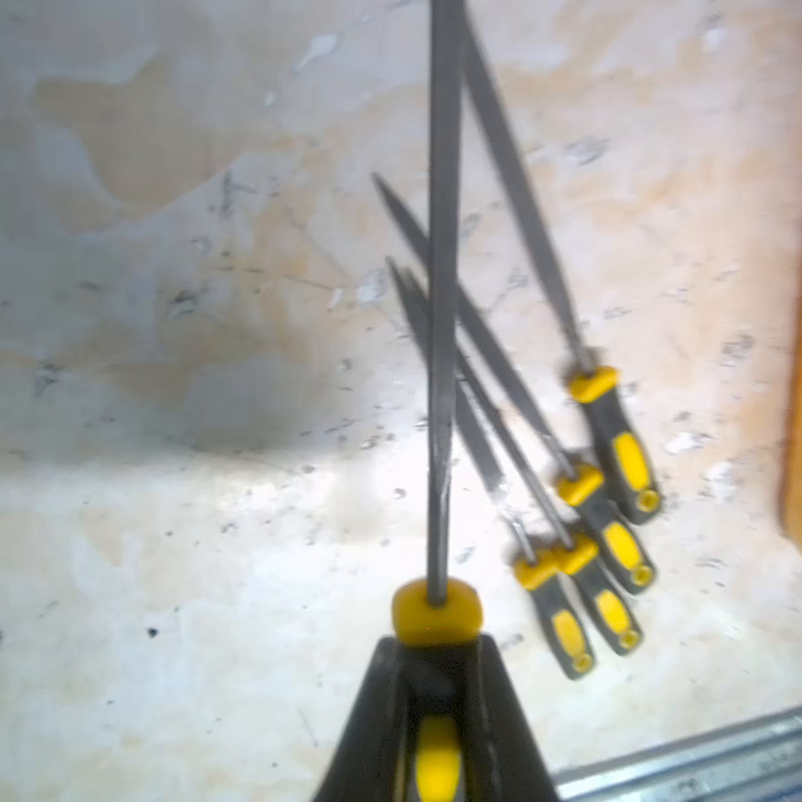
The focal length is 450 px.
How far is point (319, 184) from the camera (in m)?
0.123
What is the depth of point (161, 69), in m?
0.108
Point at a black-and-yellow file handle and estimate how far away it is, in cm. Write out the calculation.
Position in the image: (625, 463)
Opposite edges: (590, 374), (647, 521)
Size in pixels = sqrt((647 - 590)**2 + (521 - 374)**2) = 158 px
Actual size ~ 6.0 cm
Depth = focal length * actual size / size in pixels = 450 * 6.0 / 158 = 17.1 cm
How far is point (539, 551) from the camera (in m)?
0.176
